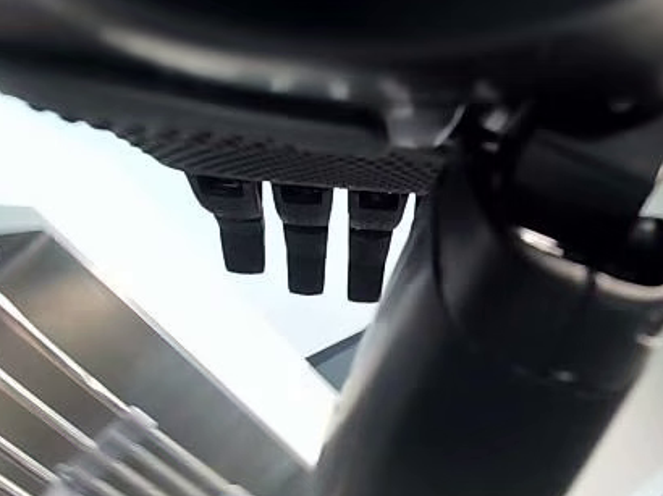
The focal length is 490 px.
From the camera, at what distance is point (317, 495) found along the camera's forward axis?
79mm

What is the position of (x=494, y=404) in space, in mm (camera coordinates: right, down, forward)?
(21, 20, 59)

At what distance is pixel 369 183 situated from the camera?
0.09 meters

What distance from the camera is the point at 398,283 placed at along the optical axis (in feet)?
0.22

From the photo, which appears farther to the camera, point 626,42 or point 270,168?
point 270,168

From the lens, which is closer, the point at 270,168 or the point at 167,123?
the point at 167,123

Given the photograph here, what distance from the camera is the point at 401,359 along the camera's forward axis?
0.06 m

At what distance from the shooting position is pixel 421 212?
0.07 m

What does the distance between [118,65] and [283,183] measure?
0.176 feet

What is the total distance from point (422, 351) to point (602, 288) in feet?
0.07

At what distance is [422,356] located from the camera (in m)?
0.06

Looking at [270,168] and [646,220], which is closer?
[646,220]

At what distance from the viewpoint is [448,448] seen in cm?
6.2

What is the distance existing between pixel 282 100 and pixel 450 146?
0.068 ft

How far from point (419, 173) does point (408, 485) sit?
4.7cm

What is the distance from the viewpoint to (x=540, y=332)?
0.05m

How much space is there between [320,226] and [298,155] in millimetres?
65

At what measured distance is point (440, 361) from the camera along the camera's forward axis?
59 millimetres

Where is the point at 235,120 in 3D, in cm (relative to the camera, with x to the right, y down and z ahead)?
(-1.0, -1.4, 5.8)

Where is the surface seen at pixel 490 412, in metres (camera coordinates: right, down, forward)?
(0.020, 0.021, 0.059)
